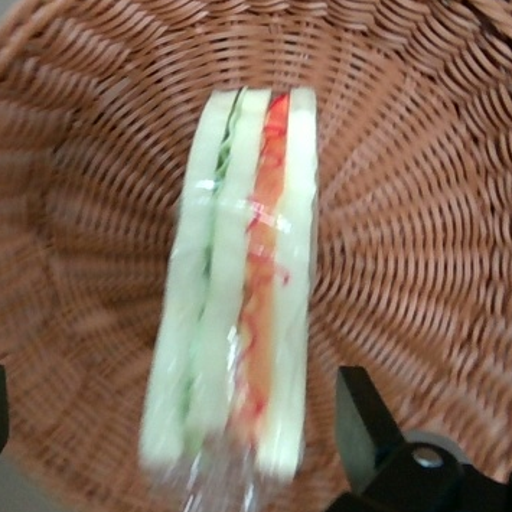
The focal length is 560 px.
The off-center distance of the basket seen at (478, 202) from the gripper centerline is 136 mm to the right.
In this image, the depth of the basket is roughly 263 mm.
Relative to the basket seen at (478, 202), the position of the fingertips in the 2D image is lower.
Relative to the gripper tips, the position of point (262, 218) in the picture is higher.
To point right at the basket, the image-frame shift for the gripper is up.
